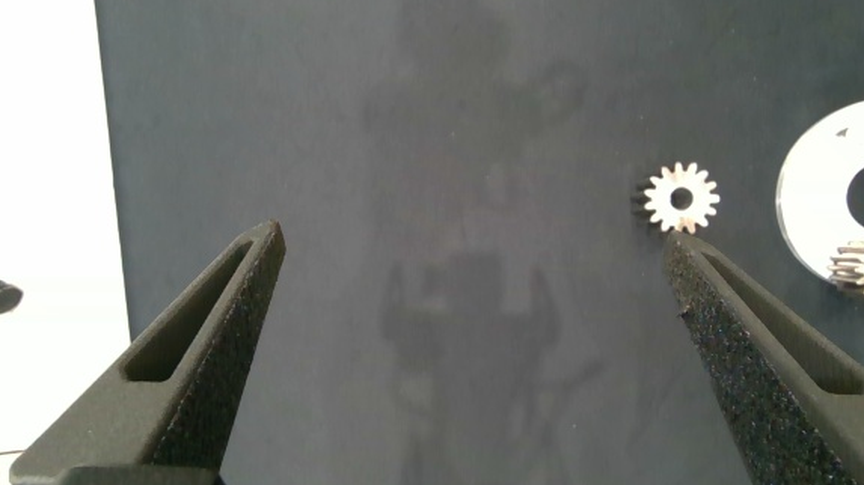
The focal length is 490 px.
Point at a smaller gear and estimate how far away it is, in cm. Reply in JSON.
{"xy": [682, 198], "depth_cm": 35.6}
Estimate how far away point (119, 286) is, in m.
0.403
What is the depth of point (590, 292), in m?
0.376
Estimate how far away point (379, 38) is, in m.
0.379
